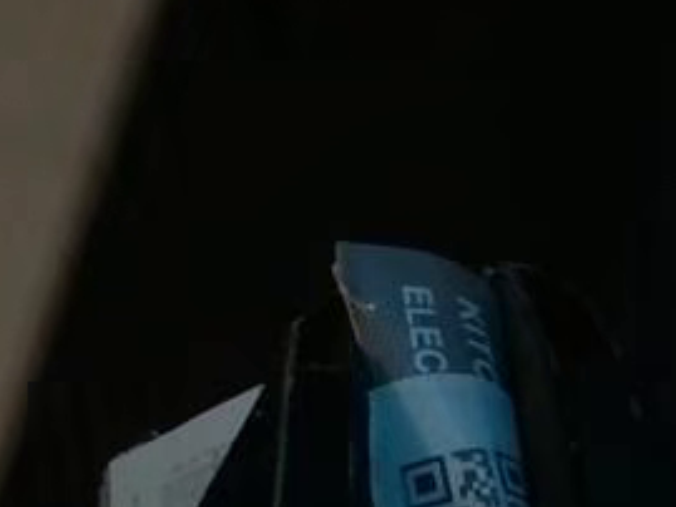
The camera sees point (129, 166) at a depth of 91.5cm.
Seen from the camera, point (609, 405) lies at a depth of 8.0cm.
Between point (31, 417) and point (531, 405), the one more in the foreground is point (531, 405).
